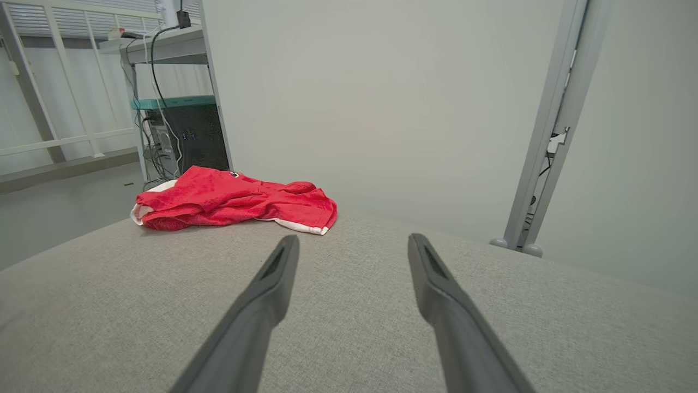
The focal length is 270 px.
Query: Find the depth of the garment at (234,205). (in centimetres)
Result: It's about 42.9 cm away.
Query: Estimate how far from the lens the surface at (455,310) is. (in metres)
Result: The depth is 0.071 m.
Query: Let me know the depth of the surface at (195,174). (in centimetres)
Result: It's 48.3 cm away.
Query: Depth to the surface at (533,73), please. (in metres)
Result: Looks like 0.485 m.
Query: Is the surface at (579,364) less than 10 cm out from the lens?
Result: No.
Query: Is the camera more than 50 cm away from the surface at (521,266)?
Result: No.
